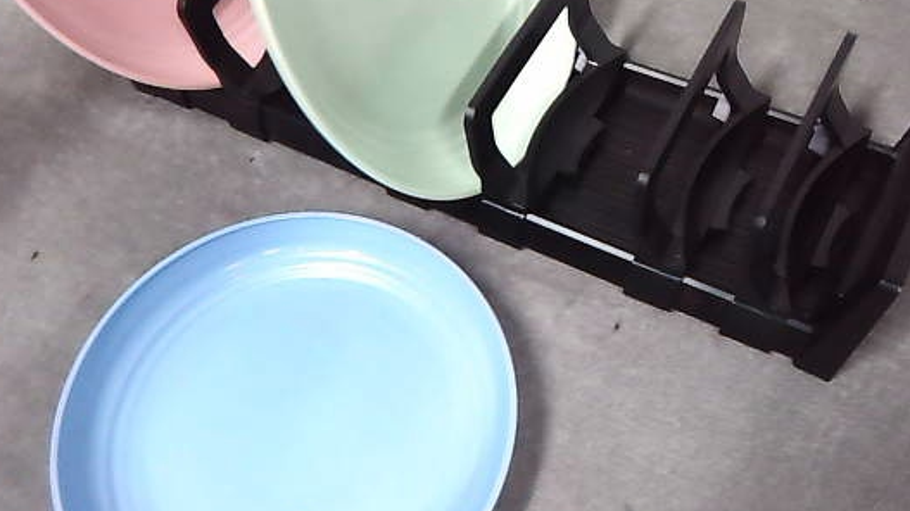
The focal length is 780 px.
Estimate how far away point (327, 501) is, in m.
0.34
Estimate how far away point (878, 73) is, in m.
0.41
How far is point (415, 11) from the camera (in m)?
0.35
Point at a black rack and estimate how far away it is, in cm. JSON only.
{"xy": [769, 223], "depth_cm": 30.0}
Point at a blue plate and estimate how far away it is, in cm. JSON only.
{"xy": [304, 368], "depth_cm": 36.3}
